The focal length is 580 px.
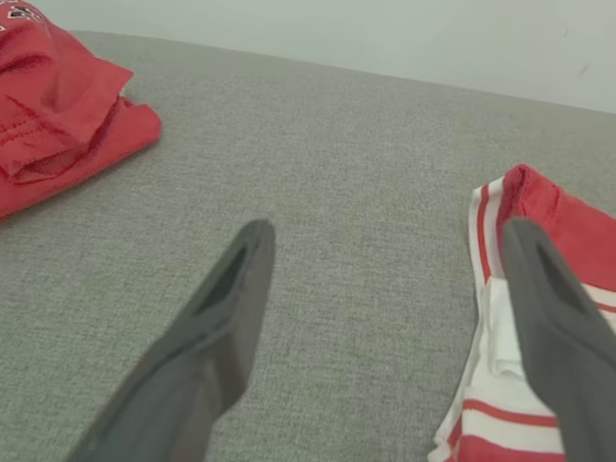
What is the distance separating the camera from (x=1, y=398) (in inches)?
8.49

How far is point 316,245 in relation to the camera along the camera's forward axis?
0.902ft

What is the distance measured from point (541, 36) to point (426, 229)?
0.408 meters

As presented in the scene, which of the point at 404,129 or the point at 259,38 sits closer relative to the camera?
the point at 404,129

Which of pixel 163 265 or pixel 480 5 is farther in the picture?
pixel 480 5

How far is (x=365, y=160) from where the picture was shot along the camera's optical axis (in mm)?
340

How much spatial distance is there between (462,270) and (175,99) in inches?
9.24

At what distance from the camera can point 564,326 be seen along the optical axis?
0.078 metres

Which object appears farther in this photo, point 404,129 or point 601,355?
point 404,129

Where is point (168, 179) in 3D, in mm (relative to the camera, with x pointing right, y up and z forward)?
(-72, 27, 312)

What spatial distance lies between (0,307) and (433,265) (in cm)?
18.5

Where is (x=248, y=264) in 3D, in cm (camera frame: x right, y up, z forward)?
(-1.0, -0.6, 9.7)

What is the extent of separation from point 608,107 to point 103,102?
54.8 centimetres

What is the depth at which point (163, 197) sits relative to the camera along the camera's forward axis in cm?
30.0

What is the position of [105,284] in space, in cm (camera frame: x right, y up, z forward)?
(-8.5, -2.3, 25.4)

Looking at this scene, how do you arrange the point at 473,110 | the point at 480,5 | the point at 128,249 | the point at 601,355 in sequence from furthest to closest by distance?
the point at 480,5 > the point at 473,110 > the point at 128,249 > the point at 601,355

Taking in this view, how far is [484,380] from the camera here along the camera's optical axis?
210mm

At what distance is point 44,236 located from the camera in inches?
10.82

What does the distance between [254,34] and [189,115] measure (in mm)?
277

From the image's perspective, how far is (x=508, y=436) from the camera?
0.193m

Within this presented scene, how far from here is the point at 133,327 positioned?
23.8cm

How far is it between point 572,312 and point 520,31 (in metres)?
0.583

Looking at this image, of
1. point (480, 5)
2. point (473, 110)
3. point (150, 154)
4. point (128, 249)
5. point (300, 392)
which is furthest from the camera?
point (480, 5)
